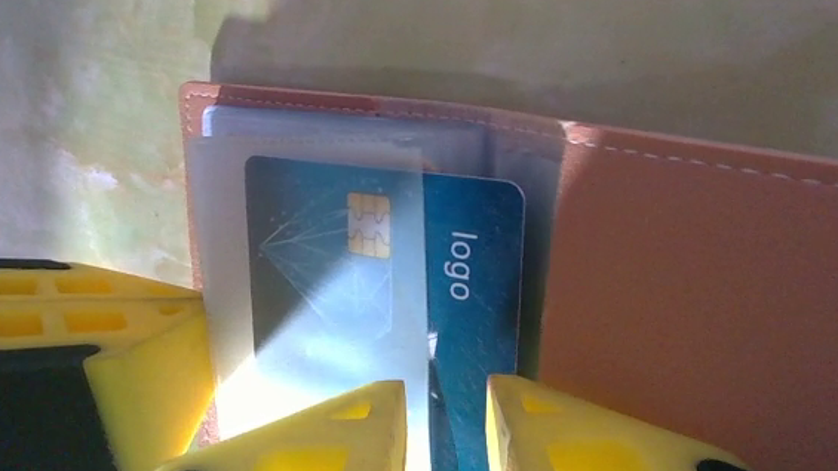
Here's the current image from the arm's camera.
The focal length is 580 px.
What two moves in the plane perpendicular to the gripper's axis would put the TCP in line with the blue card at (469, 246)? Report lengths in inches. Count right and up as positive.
(0.1, 1.0)
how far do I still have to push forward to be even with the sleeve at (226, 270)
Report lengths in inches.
1.1
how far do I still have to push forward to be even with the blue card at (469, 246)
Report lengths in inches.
0.4
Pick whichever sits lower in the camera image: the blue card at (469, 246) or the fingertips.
the fingertips
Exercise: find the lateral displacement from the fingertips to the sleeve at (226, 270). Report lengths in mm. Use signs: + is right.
-43
